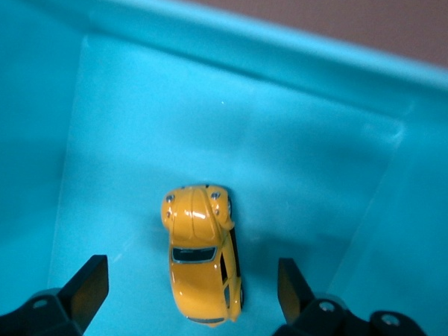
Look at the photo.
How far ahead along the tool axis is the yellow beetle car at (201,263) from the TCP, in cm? Close to 2 centimetres.
